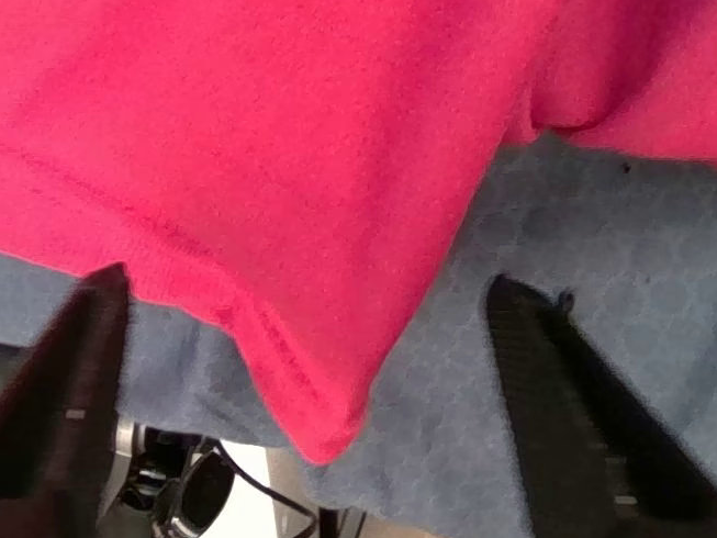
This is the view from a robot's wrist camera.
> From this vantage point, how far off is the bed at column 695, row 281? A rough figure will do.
The z-distance from the camera to the bed at column 695, row 281 is 5 inches.
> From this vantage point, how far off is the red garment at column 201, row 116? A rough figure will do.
The z-distance from the camera to the red garment at column 201, row 116 is 4 inches.
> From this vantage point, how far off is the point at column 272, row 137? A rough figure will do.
The z-distance from the camera to the point at column 272, row 137 is 4 inches.
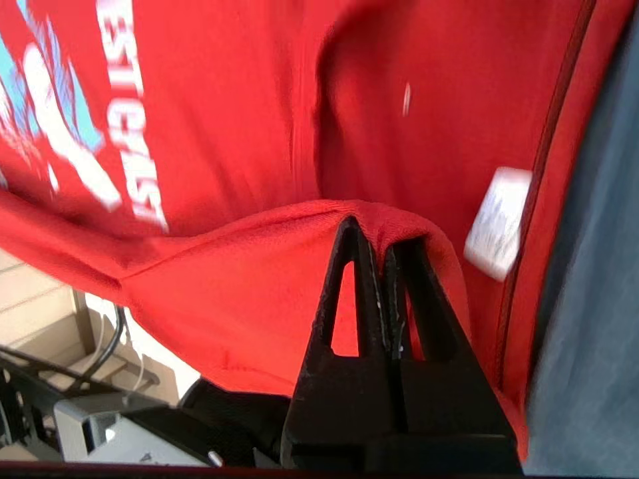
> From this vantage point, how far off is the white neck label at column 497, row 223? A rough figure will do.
The z-distance from the camera to the white neck label at column 497, row 223 is 5 inches.
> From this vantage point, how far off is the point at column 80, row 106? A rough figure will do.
The z-distance from the camera to the point at column 80, row 106 is 10 inches.
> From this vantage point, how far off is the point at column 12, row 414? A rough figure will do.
The z-distance from the camera to the point at column 12, row 414 is 23 inches.
